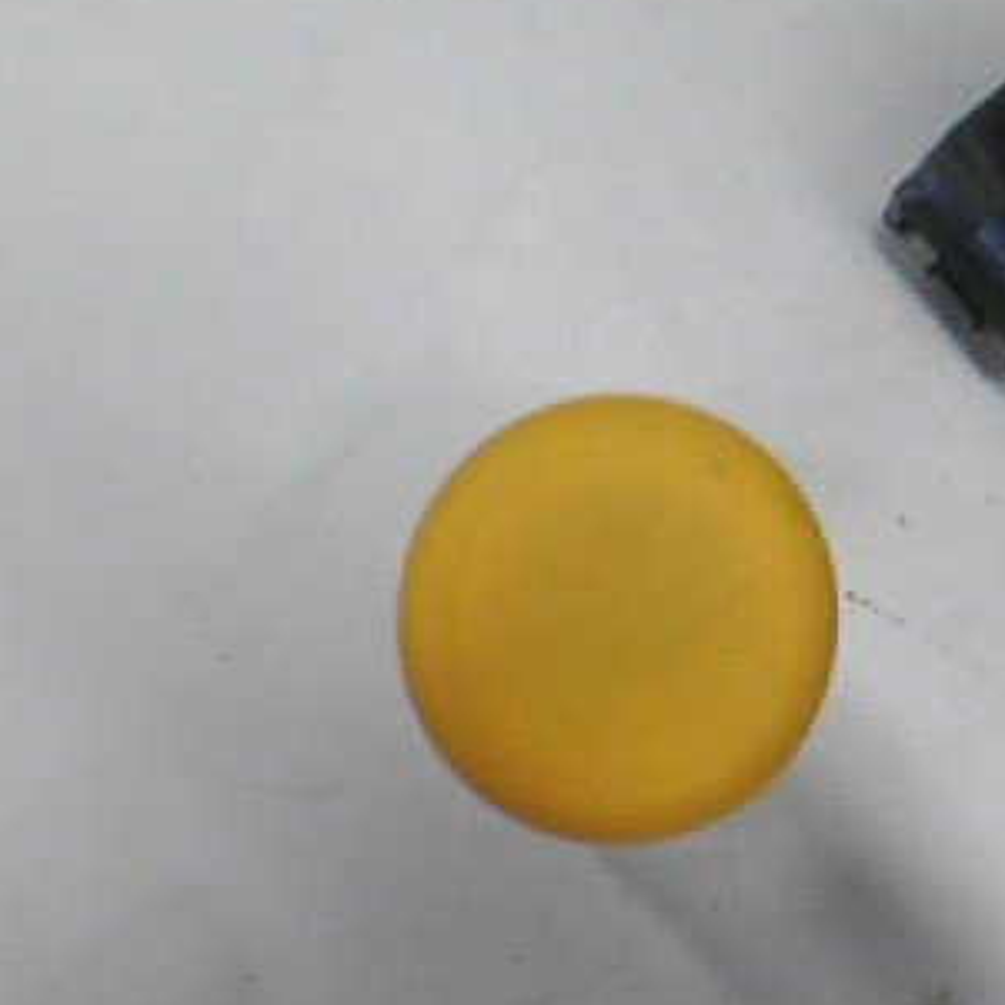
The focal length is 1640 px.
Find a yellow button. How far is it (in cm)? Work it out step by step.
Location: (619, 585)
Edge pixels: (619, 398), (619, 839)
Size in pixels = 839 - 398 = 441 px
Real size ≈ 3.8 cm
Depth = focal length * real size / size in pixels = 1640 * 3.8 / 441 = 14.1 cm
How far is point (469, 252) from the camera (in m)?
0.217
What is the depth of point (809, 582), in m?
0.141
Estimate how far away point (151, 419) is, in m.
0.219
